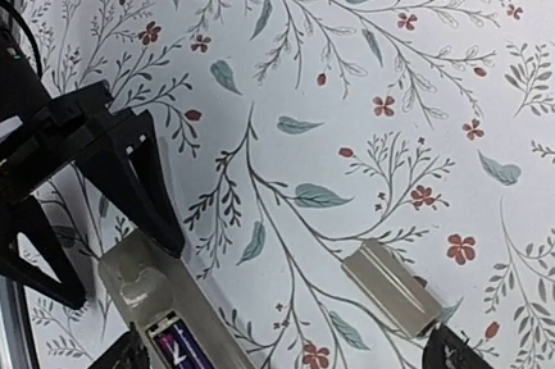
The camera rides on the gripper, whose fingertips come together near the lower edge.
how far to strafe and how far to raise or lower to aim at the flowery cloth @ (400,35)
In cm, please. Use signs: + is left and down.
[-7.7, -2.7]
What's the approach-axis offset to the flowery cloth from the fingertips? In cm, please.
20.4
